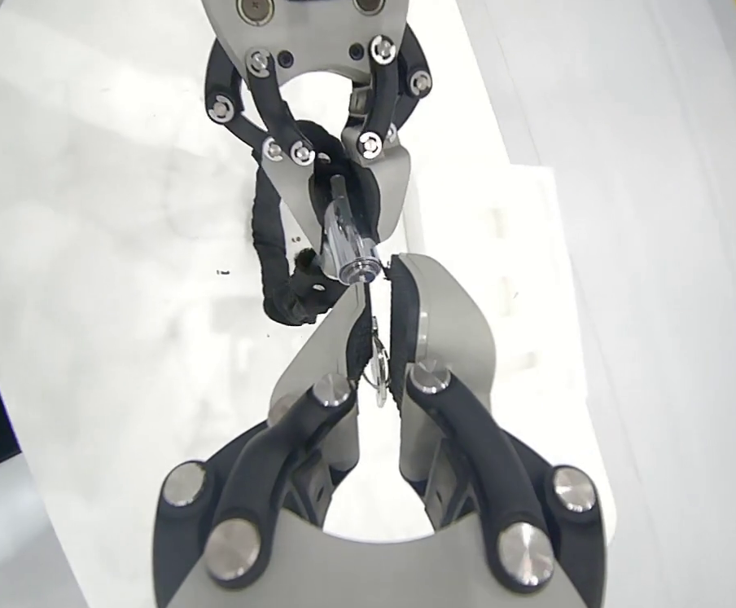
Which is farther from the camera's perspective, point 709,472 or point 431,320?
point 709,472

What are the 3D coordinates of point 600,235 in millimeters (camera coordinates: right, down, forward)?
(829, -241, 1322)

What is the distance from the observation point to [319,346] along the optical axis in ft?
0.347

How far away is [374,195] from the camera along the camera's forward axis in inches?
6.64

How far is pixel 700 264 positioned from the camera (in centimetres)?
148.7

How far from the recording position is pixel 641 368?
1.351 meters

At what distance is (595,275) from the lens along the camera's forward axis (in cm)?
130.6

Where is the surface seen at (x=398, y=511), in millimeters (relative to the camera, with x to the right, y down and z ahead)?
(33, 238, 451)

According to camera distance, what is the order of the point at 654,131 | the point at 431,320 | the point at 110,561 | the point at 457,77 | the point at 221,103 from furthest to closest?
the point at 654,131
the point at 457,77
the point at 110,561
the point at 221,103
the point at 431,320

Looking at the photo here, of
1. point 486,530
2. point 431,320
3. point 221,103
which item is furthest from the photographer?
point 221,103

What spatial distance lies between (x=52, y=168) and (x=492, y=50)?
4.304ft

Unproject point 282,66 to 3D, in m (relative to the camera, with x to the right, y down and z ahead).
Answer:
(-0.032, -0.087, 0.139)

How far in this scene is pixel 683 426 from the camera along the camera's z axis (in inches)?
55.33

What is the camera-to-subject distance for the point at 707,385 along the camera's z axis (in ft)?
4.785

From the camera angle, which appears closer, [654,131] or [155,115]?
[155,115]

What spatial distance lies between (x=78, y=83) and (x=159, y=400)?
0.315 metres

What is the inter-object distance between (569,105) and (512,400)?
1306 mm

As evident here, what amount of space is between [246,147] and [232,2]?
0.307 meters

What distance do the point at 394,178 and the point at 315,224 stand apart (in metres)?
0.041

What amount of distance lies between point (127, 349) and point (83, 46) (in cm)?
29.8

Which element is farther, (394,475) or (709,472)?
(709,472)

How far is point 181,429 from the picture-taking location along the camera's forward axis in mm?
389

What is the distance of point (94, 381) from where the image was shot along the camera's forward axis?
36.9 cm
